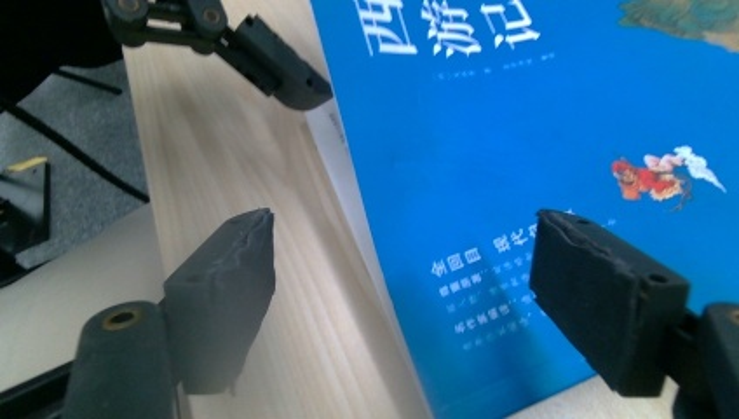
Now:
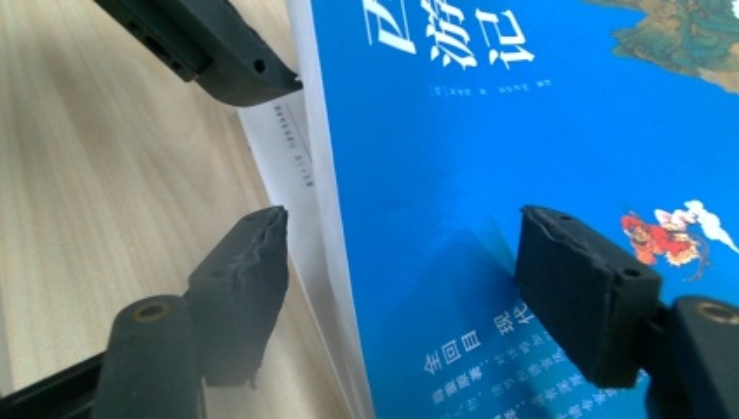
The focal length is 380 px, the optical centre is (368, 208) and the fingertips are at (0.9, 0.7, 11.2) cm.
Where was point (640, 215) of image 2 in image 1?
[630, 160]
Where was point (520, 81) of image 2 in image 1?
[524, 57]
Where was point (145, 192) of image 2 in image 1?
[244, 182]
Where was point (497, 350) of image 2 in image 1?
[495, 262]
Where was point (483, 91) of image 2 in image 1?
[488, 71]
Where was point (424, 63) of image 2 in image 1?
[427, 59]
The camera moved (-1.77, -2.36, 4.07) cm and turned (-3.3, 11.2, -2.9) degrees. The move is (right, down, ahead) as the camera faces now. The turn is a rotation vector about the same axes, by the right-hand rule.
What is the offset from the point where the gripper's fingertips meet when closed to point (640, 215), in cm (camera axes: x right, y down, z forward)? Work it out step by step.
In image 1: (630, 160)
Lens distortion: small
Without the rotation = (630, 160) rotated by (3.3, -11.2, 2.9) degrees = (536, 154)
Parallax in x = 536 - 640 = -104 px
Pixels from centre = 536 - 368 = 168 px
Depth = (focal length * move right - pixels from centre * move ahead) / parallax = (380 * (-1.77) - 168 * 4.07) / (-104) = (-672.6 - 683.76) / (-104) = -1356.36 / (-104) = 13.0 cm
Right of the camera = (x - centre x) * depth / focal length = (640 - 368) * 13.0 / 380 = 9.3 cm
Down from the camera = (y - centre y) * depth / focal length = (215 - 208) * 13.0 / 380 = 0.2 cm
Offset = (right, down, depth) - fingertips = (9.3, 0.2, 13.0) - (0.9, 0.7, 11.2) = (8.4, -0.5, 1.8) cm
Between the fingers? no
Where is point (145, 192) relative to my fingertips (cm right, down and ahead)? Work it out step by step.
In image 1: (244, 182)
Lens distortion: small
Without the rotation = (244, 182) rotated by (3.3, -11.2, 2.9) degrees = (156, 148)
Parallax in y = 148 - 192 = -44 px
Pixels from centre = 148 - 208 = -60 px
Depth = (focal length * move down - pixels from centre * move ahead) / parallax = (380 * (-2.36) - (-60) * 4.07) / (-44) = (-896.8 - (-244.2)) / (-44) = -652.6 / (-44) = 14.8 cm
Right of the camera = (x - centre x) * depth / focal length = (145 - 368) * 14.8 / 380 = -8.7 cm
Down from the camera = (y - centre y) * depth / focal length = (192 - 208) * 14.8 / 380 = -0.6 cm
Offset = (right, down, depth) - fingertips = (-8.7, -0.6, 14.8) - (0.9, 0.7, 11.2) = (-9.6, -1.3, 3.6) cm
Between the fingers? no
